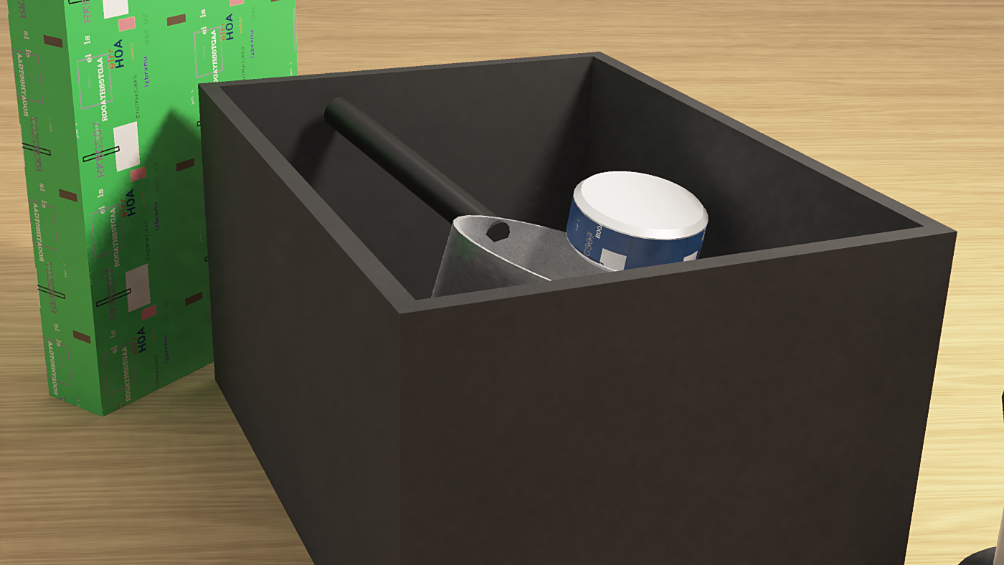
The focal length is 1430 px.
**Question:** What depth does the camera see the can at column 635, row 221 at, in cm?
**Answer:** 85.5 centimetres

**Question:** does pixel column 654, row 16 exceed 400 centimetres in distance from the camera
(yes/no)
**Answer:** no

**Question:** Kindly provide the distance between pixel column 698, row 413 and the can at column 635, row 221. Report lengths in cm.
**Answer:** 18.5 centimetres

